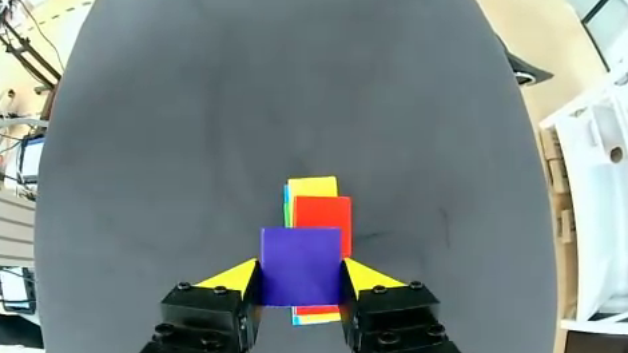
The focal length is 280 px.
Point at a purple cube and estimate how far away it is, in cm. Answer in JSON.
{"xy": [299, 257], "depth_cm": 12.0}
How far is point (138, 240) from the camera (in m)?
0.24
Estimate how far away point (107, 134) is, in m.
0.27
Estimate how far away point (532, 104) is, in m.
1.27
